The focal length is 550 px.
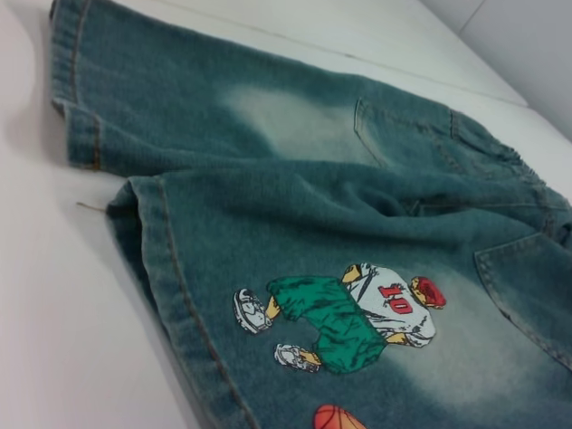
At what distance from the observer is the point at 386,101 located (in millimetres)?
536

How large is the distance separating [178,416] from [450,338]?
0.599ft

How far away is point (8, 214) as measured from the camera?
0.232 meters

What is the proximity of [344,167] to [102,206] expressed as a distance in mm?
163

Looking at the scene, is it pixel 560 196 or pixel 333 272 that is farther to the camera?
pixel 560 196

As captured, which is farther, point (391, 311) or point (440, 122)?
point (440, 122)

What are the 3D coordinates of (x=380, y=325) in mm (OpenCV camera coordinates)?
(52, 61, 302)

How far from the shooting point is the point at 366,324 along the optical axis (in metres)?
0.298

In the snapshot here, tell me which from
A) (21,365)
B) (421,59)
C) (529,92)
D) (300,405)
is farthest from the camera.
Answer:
(529,92)

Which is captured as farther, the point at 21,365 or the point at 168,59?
the point at 168,59

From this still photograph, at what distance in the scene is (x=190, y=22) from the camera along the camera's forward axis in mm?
480

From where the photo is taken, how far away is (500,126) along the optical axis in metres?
0.756

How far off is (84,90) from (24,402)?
0.196 meters

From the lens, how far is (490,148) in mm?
596

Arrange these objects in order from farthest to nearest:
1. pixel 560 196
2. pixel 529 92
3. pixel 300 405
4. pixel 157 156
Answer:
1. pixel 529 92
2. pixel 560 196
3. pixel 157 156
4. pixel 300 405

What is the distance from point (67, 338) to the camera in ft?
0.672

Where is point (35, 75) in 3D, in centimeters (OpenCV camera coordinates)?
(-14.1, -7.8, 31.2)

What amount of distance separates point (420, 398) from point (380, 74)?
45.8 cm

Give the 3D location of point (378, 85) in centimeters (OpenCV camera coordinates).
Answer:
(9.0, -12.5, 53.7)

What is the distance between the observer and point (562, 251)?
0.454 metres

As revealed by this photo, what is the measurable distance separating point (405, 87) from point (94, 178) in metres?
0.478

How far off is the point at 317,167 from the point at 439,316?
118 millimetres

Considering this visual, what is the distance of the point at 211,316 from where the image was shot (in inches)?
9.60
